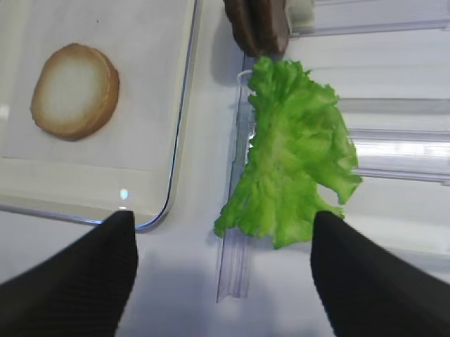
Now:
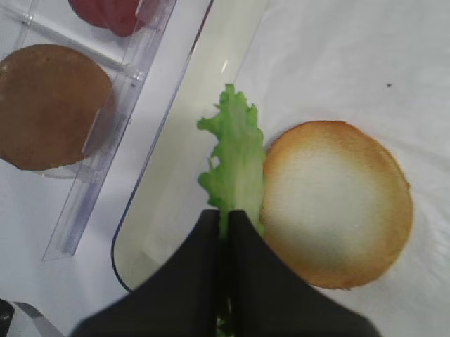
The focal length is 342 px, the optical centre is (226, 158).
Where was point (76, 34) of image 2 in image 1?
out of view
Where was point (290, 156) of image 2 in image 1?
[49, 71]
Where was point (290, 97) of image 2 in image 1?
[53, 46]
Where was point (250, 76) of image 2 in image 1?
[30, 45]
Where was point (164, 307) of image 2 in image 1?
on the gripper
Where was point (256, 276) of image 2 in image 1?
on the gripper
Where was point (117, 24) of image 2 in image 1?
out of view
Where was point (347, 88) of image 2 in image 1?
[79, 29]
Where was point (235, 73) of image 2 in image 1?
[22, 47]
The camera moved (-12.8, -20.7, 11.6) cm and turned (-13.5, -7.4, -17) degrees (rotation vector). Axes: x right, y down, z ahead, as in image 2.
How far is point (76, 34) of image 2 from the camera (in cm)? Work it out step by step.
Match in image 1: out of view, so can't triangulate
Estimated depth ≈ 32.7 cm
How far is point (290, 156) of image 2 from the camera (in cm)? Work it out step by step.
Match in image 1: (49, 71)
Lens distortion: small
Without the rotation = (49, 71) rotated by (13.5, 7.4, 17) degrees = (132, -60)
Disparity in y = -60 - 156 = -216 px
Pixels from centre = -60 - 158 = -218 px
Depth = (focal length × move down - pixels from centre × move ahead) / disparity = (342 × (-20.7) - (-218) × 11.6) / (-216) = (-7079.4 - (-2528.8)) / (-216) = -4550.6 / (-216) = 21.1 cm
